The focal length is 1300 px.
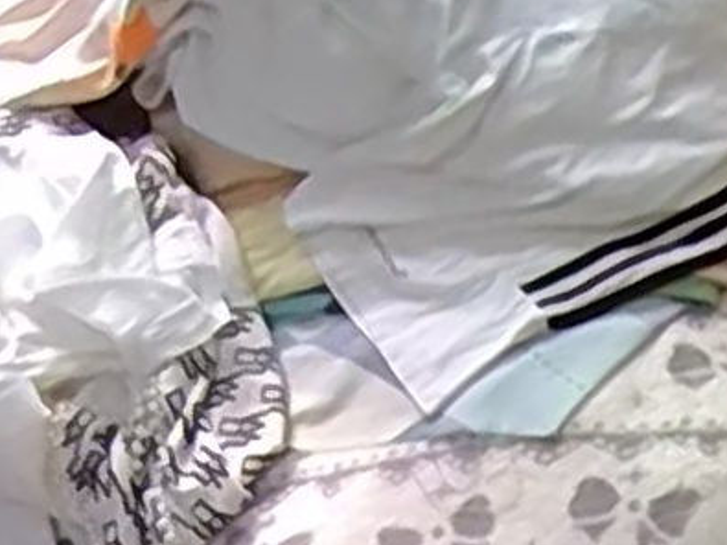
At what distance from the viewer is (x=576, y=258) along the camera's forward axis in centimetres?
78.5

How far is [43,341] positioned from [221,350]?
10.9 centimetres

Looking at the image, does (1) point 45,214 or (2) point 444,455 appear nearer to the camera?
(2) point 444,455

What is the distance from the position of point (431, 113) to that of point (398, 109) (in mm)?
21

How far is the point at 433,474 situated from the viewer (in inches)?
29.15

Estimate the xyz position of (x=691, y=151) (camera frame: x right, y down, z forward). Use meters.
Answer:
(0.200, -0.074, 0.795)

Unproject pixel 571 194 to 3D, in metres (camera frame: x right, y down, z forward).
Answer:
(0.127, -0.048, 0.794)

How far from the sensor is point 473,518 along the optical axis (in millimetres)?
720

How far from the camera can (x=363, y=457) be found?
0.767 meters

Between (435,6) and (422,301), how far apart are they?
0.181 metres

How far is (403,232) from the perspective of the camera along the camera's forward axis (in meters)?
0.824

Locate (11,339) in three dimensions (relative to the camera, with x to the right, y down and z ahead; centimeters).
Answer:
(-21.6, 4.2, 80.9)

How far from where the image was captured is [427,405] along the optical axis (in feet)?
2.501

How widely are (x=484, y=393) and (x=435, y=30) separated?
0.740ft

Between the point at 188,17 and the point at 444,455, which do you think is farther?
the point at 188,17

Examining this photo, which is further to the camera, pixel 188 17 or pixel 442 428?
pixel 188 17

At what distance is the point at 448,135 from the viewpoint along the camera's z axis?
0.805m

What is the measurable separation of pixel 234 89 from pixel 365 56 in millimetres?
105

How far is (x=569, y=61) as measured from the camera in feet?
2.645

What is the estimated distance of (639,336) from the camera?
0.764 metres

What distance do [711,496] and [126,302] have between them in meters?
0.369
